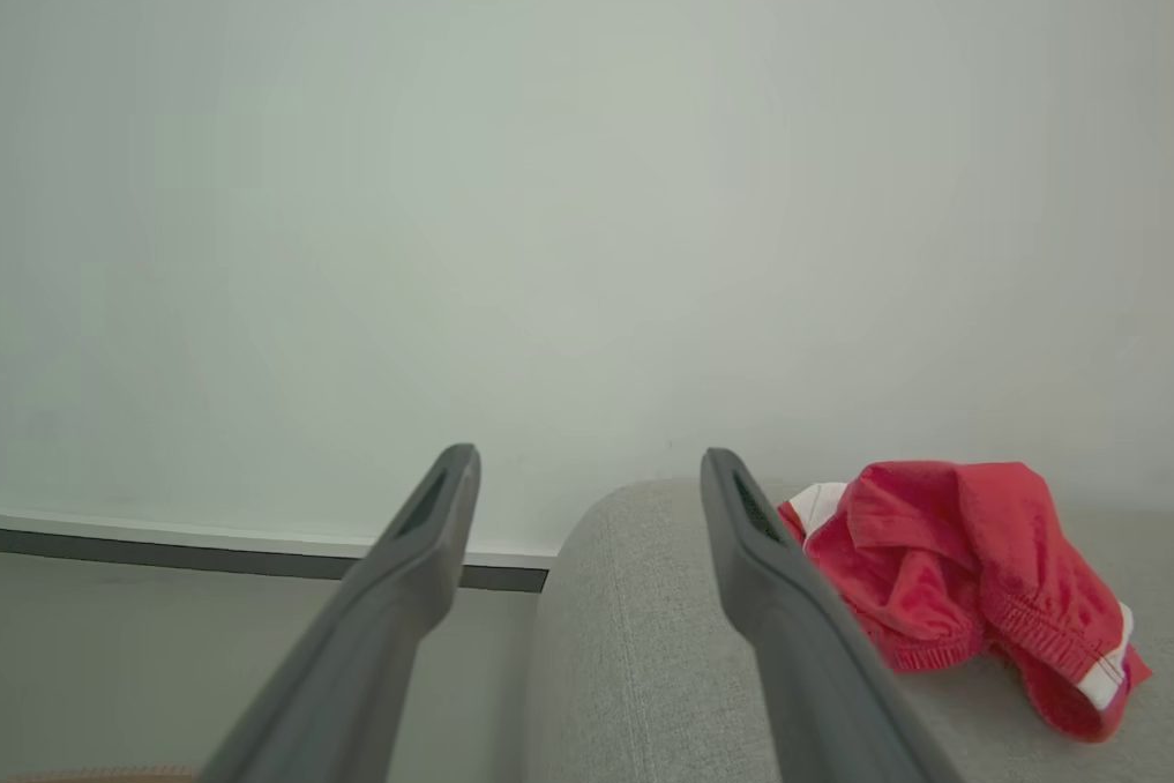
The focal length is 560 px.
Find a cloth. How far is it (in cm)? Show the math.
Pixel: (959, 574)
Opposite edges: (888, 463), (1075, 739)
Size in the image = √((1075 − 888)² + (739 − 463)²) = 333 px
Physical size ≈ 15.0 cm
Depth = focal length × physical size ÷ size in the image = 560 × 15.0 ÷ 333 = 25.2 cm
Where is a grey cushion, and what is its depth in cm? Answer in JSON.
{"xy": [647, 718], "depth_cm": 28.5}
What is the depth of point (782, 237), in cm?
61.8
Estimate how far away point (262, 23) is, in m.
0.500
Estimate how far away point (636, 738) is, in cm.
27.9
